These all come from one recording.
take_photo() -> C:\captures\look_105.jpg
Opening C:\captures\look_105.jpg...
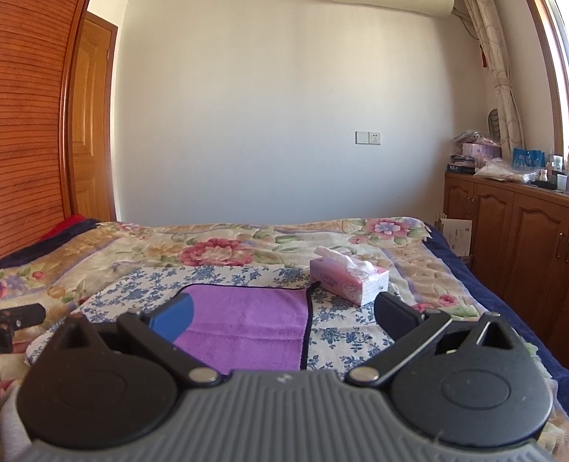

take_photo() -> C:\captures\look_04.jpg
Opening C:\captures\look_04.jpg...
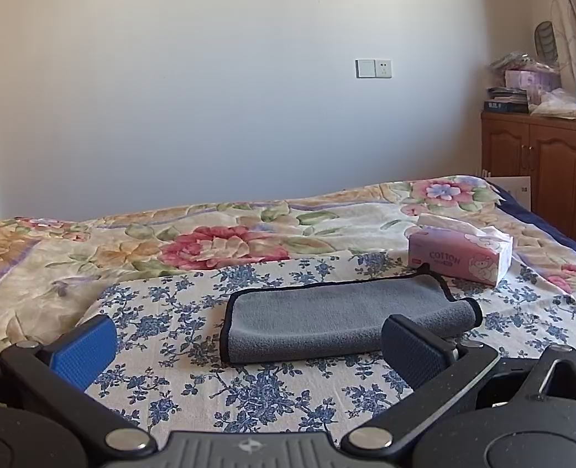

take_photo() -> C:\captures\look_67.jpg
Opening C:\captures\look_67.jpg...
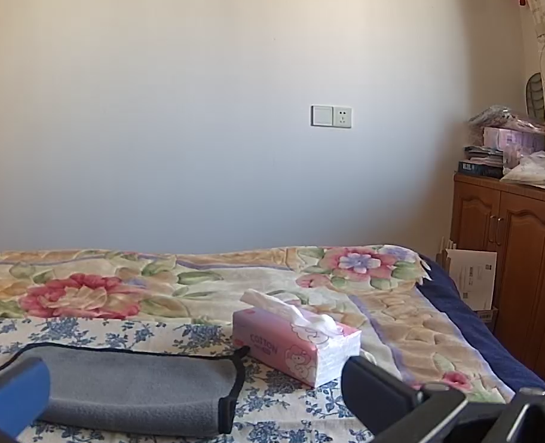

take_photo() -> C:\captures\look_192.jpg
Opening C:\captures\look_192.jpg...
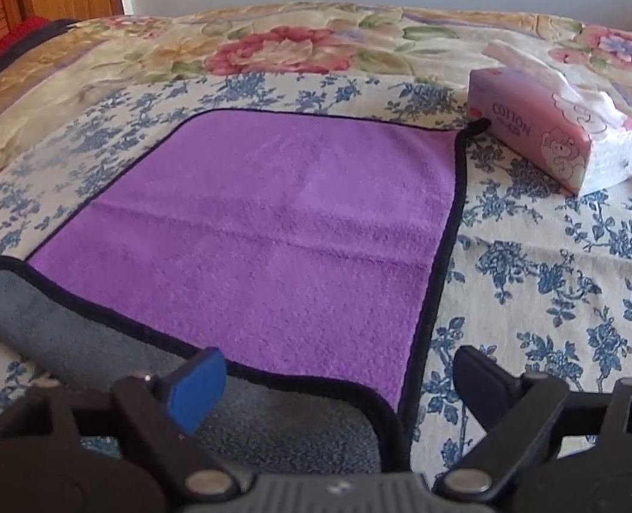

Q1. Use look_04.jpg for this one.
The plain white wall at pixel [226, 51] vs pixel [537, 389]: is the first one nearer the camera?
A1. no

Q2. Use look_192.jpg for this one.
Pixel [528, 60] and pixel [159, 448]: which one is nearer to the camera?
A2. I'd say pixel [159, 448].

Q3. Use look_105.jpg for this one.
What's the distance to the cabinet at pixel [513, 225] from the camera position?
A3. Depth: 1.0 metres.

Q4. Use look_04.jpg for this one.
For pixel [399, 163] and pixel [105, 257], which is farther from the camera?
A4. That's pixel [399, 163].

